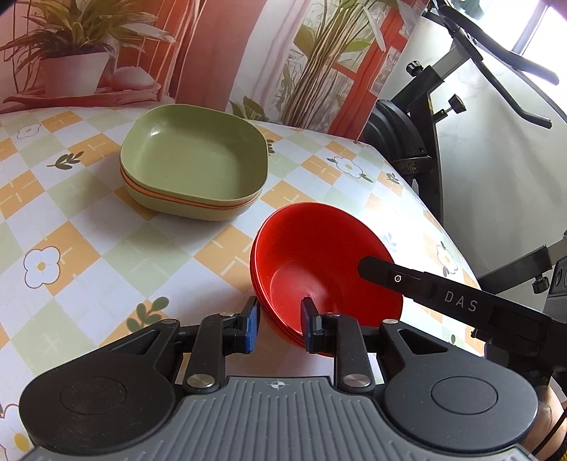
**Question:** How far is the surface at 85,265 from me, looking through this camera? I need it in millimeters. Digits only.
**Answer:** 175

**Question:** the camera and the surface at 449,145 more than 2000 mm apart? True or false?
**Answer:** False.

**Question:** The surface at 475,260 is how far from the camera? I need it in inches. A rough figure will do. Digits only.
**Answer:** 32

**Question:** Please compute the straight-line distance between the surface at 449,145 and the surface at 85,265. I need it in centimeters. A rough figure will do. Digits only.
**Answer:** 110

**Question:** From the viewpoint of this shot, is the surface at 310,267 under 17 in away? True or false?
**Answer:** True.

